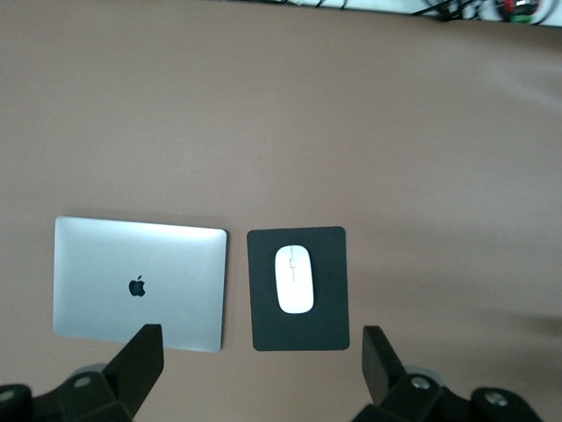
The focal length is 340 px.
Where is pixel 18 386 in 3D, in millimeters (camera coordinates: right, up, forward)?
(-80, -52, 102)

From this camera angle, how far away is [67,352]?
60.8 cm

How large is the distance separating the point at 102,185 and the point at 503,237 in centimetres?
68.0

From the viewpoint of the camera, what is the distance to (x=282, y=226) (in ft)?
1.87

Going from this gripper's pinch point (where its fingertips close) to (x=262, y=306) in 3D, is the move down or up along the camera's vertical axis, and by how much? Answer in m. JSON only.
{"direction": "down", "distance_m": 0.093}

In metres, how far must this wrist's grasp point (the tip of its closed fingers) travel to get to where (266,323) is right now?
0.43

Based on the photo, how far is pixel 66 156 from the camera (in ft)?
1.94

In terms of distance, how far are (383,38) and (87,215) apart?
58.3cm

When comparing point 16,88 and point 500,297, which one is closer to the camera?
point 500,297

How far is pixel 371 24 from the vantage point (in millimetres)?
547

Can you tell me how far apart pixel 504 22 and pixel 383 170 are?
0.978ft

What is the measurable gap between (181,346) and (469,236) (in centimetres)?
51.7

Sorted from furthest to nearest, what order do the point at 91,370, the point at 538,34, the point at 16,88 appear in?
the point at 16,88
the point at 538,34
the point at 91,370

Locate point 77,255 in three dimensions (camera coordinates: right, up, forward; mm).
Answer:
(-359, -71, 589)

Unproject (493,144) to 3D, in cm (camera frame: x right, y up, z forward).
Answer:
(33.6, 11.3, 54.3)

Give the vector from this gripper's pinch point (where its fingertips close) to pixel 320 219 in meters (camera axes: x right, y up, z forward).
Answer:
(0.072, 0.055, 0.402)

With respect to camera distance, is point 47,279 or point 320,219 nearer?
point 320,219

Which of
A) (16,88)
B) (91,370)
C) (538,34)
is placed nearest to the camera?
(91,370)

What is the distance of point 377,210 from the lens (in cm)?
56.0

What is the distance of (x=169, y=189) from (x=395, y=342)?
0.46 meters

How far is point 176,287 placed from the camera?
0.58m

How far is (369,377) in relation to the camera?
141 millimetres

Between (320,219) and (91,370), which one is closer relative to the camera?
(91,370)

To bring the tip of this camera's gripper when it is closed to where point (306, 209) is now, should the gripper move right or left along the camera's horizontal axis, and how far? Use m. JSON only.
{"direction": "right", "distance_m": 0.049}

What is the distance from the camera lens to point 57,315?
59.9cm

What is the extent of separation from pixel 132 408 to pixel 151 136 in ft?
1.74

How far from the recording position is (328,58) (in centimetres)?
55.3
